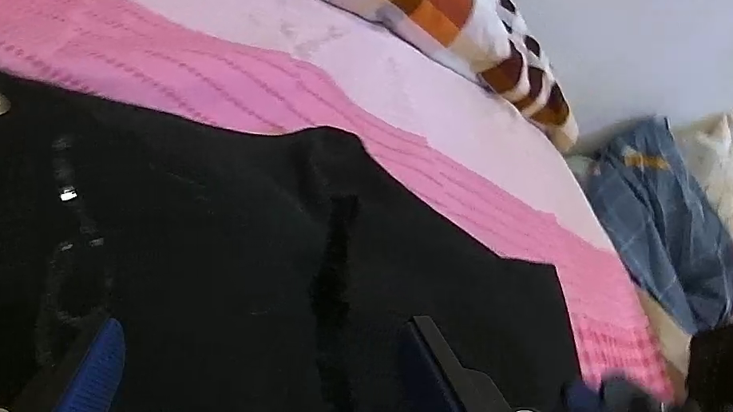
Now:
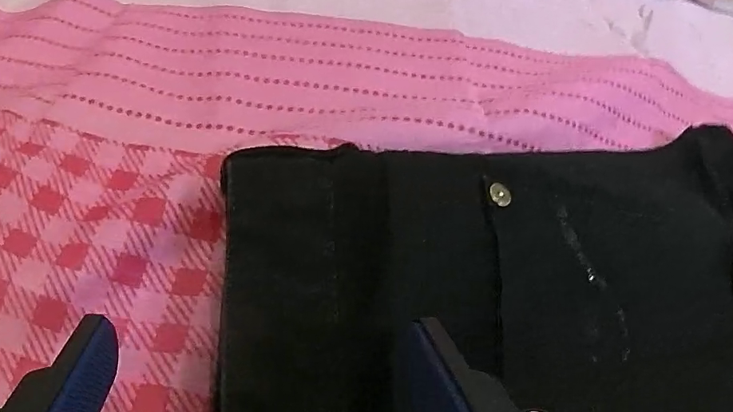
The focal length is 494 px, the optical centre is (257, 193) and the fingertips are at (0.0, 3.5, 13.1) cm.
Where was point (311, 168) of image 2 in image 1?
out of view
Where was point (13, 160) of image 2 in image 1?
out of view
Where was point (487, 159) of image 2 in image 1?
[17, 81]
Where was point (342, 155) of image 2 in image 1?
out of view
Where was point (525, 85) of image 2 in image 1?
[123, 38]
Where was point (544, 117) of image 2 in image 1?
[121, 68]
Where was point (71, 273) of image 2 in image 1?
out of view
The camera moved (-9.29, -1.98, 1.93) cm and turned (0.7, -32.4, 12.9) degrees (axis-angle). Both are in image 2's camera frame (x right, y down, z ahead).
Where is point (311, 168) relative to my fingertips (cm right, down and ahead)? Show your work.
Match in image 1: out of view, so can't triangulate
Depth ≈ 17.6 cm
Right of the camera = (x − centre x) × depth ÷ focal length = (311 − 257) × 17.6 ÷ 494 = 1.9 cm
Down from the camera = (y − centre y) × depth ÷ focal length = (168 − 193) × 17.6 ÷ 494 = -0.9 cm
From the fingertips = (right, down, depth) − fingertips = (1.9, -0.9, 17.6) − (0.0, 3.5, 13.1) = (1.9, -4.4, 4.5) cm
If I closed now, would that point be between the fingertips? no
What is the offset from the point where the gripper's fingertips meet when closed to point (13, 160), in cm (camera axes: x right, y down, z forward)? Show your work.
Match in image 1: out of view, so can't triangulate
Depth ≈ 22.1 cm
Right of the camera ≈ -12.0 cm
Down from the camera ≈ -1.6 cm
From the fingertips = (right, down, depth) − fingertips = (-12.0, -1.6, 22.1) − (0.0, 3.5, 13.1) = (-12.0, -5.1, 9.0) cm
If I closed now, would that point be between the fingertips? no
